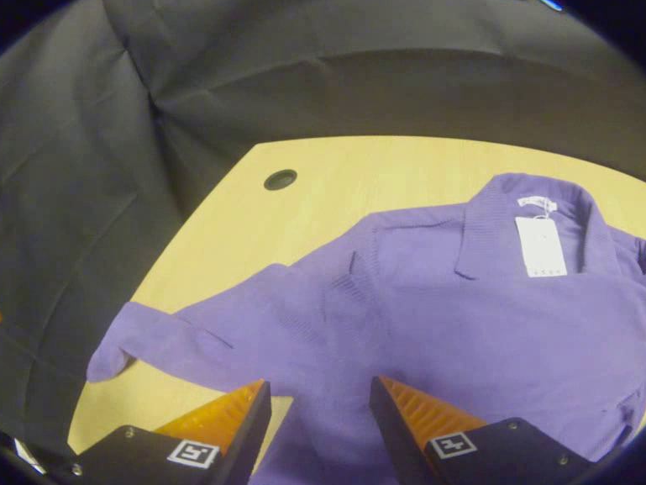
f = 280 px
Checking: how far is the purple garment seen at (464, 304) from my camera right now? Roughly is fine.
I'd estimate 21 cm.

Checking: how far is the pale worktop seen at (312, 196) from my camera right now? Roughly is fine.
I'd estimate 38 cm.

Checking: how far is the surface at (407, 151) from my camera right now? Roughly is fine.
I'd estimate 41 cm.

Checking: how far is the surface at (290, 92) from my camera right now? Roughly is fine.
I'd estimate 41 cm.

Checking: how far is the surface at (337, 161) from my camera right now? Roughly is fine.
I'd estimate 43 cm.

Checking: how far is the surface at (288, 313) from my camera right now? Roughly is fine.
I'd estimate 25 cm.

